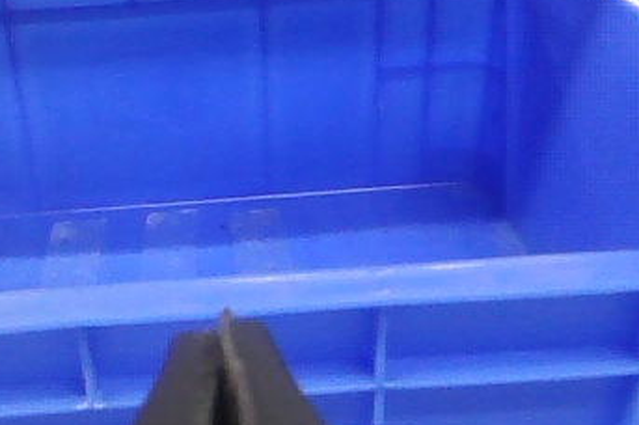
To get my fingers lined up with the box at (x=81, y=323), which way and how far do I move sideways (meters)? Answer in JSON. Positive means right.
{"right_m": -0.030}
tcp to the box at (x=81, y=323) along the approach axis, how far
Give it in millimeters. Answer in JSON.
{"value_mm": 79}
